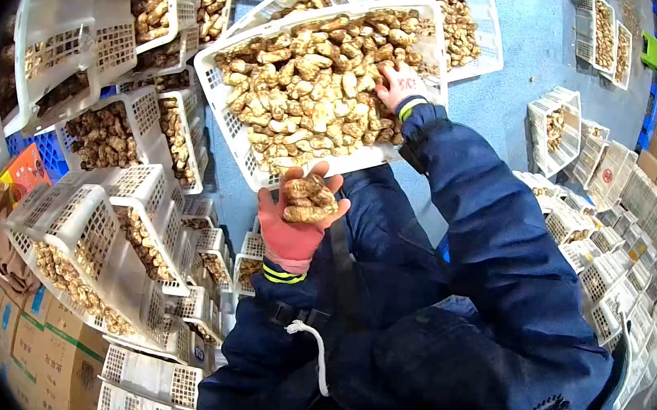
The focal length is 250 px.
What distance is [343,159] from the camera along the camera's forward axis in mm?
569

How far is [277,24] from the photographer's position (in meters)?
0.35

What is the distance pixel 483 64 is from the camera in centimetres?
71.1

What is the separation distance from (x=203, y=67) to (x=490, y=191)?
1.721ft

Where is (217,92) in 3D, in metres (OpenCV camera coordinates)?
(-0.228, -0.227, 0.434)

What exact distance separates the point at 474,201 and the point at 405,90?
0.24m

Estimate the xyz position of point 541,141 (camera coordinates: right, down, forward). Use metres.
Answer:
(1.120, -0.337, 0.923)

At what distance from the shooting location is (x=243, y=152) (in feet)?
1.71

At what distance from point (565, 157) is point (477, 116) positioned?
75.6cm

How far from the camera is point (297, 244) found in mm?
343

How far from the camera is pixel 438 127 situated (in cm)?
35.1

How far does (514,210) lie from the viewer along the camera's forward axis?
23.6 cm

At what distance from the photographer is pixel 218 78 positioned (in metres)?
0.43

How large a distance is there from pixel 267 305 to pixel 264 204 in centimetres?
14.7

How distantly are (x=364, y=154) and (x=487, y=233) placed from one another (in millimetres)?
357

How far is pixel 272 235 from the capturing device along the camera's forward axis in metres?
0.32

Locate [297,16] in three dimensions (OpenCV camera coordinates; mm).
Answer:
(-59, -335, 348)
